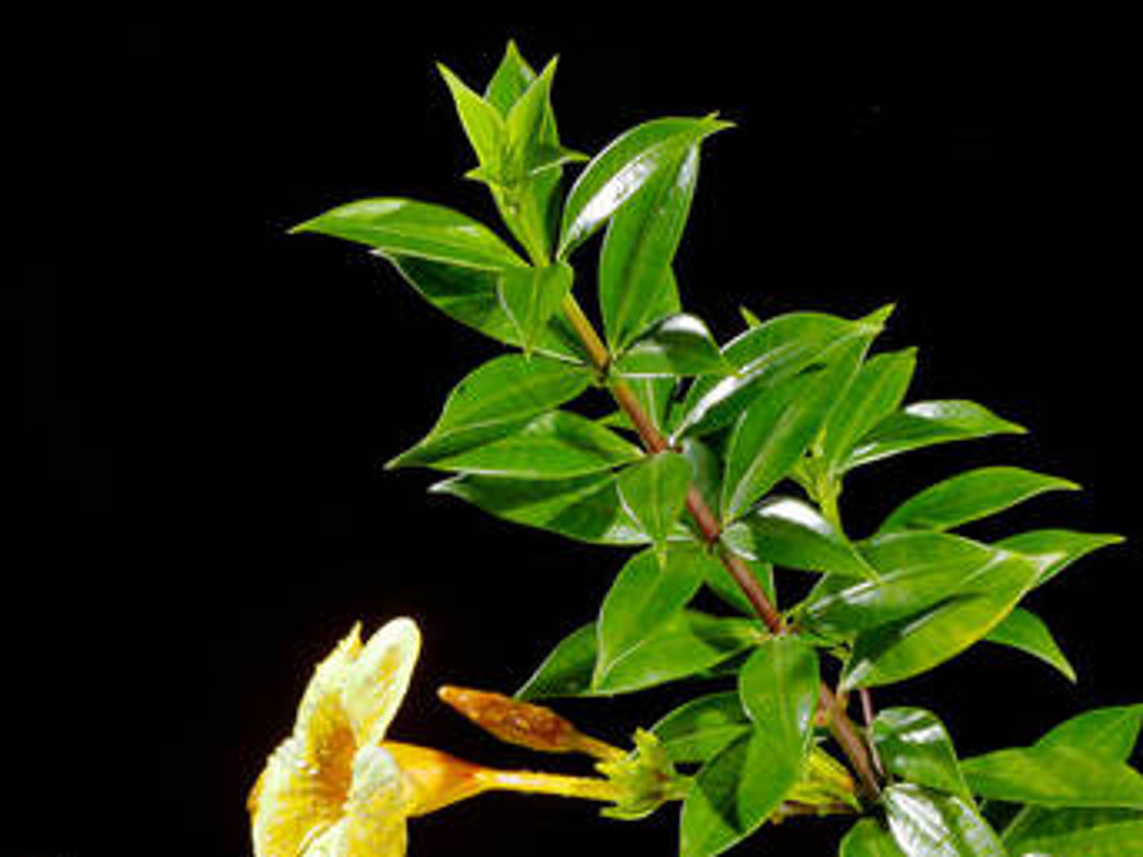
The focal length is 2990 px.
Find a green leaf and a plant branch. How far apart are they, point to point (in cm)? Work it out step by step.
Green leaf: pixel (1121, 838), depth ≈ 74.0 cm
Plant branch: pixel (728, 558), depth ≈ 73.1 cm
Gap across the image ≈ 12.0 cm
Depth gap = 74.0 − 73.1 = 0.9 cm
Total distance = √(gap across the image² + depth gap²) = √(12.0² + 0.9²) = 12.0 cm
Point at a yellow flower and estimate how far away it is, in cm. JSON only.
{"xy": [338, 781], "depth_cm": 81.5}
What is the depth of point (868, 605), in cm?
72.1
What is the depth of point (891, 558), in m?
0.725
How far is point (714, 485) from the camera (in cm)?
73.3
